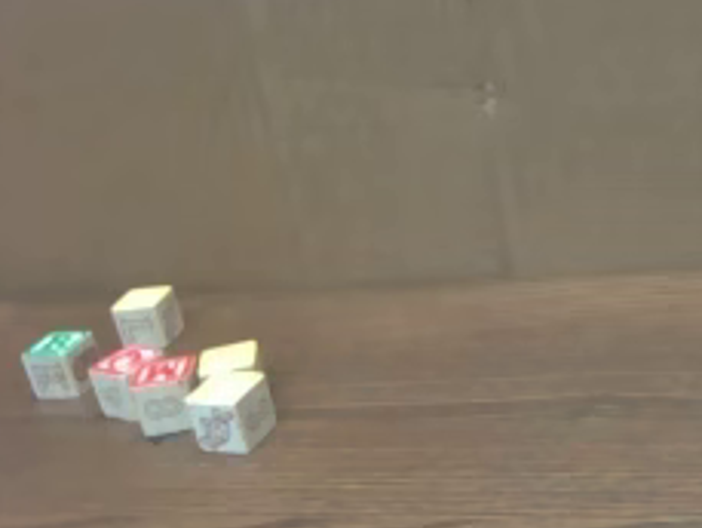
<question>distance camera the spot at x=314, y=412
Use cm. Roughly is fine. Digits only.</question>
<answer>54</answer>
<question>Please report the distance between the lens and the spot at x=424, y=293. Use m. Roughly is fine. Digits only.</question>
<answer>0.66</answer>
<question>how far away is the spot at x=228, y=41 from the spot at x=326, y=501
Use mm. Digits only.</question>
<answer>325</answer>
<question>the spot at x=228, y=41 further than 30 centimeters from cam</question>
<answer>yep</answer>
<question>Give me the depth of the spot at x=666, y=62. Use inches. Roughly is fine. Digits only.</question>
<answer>22</answer>
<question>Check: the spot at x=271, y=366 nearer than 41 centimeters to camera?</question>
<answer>nope</answer>
